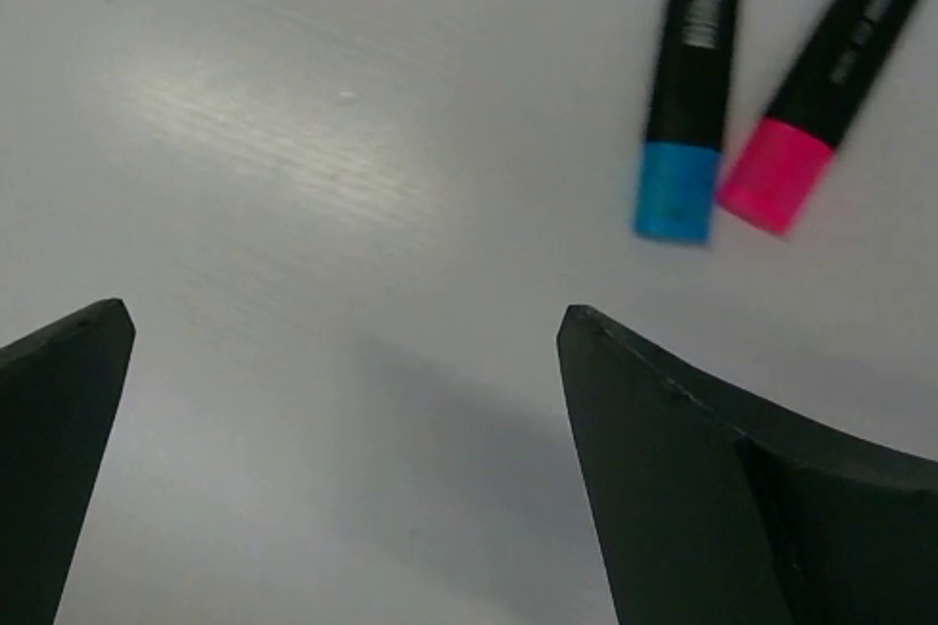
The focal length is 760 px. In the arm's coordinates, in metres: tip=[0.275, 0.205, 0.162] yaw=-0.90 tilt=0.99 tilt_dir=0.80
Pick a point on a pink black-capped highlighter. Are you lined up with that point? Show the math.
Pink black-capped highlighter: at (810, 114)
Where the gripper would land, going straight down: (429, 315)
Gap right in the picture ≈ 0.132 m
Gap up in the picture ≈ 0.067 m
Picture right, in the arm's axes = (cos(yaw), sin(yaw)) = (cos(-0.90), sin(-0.90)) = (0.622, -0.783)
Picture up, in the arm's axes = (-sin(yaw), cos(yaw)) = (0.783, 0.622)
Move = gap right * picture right + gap up * picture up = 0.132 * (0.622, -0.783) + 0.067 * (0.783, 0.622) = (0.135, -0.062) m
Target = tip + move = (0.275, 0.205) + (0.135, -0.062) = (0.410, 0.143) m
Distance to move = sqrt(0.135^2 + (-0.062)^2) = 0.149 m
Lined up (within 0.02 m)? 0.149 >= 0.02, so no
